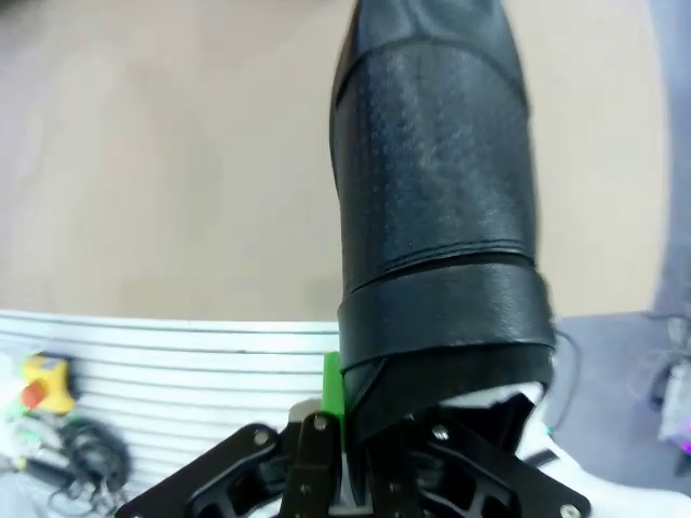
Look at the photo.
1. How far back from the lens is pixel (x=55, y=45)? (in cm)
approximately 28.0 centimeters
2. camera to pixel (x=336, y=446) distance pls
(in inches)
approximately 3.7 inches
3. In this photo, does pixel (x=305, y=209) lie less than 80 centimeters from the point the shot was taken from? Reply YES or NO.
YES
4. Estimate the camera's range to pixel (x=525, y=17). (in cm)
approximately 30.9 centimeters
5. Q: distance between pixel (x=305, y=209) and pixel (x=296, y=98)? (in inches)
approximately 3.9 inches
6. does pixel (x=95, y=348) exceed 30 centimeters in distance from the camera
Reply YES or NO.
YES
